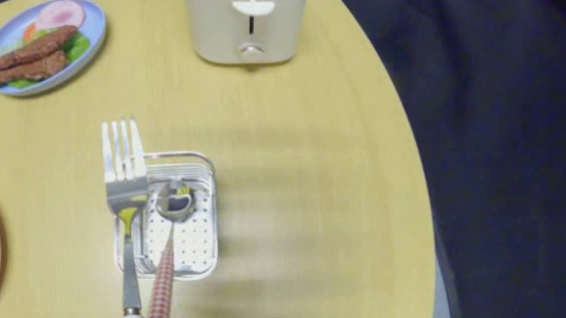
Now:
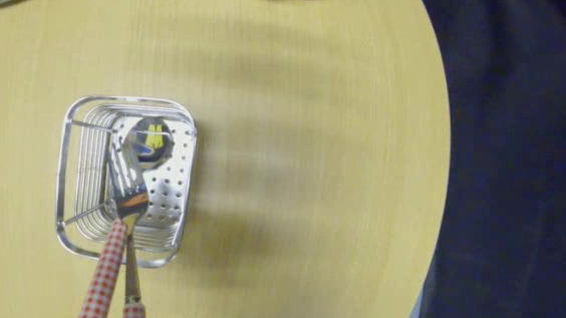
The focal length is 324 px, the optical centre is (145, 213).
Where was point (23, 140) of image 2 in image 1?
[68, 213]
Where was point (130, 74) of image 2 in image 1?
[154, 153]
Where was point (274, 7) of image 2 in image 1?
[255, 78]
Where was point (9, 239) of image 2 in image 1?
[57, 301]
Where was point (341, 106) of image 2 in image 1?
[322, 153]
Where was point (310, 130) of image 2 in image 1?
[302, 177]
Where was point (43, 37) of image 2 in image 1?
[77, 126]
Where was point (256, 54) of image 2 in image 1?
[248, 125]
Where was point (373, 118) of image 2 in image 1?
[351, 157]
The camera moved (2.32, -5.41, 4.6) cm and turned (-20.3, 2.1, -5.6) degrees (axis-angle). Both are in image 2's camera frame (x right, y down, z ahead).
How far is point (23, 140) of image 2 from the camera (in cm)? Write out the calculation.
Match in image 1: (68, 213)
Lens distortion: too large to triangulate
Depth by eye ≈ 28.9 cm
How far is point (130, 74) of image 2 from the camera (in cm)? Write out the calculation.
Match in image 1: (154, 153)
Lens distortion: too large to triangulate
Depth by eye ≈ 25.8 cm
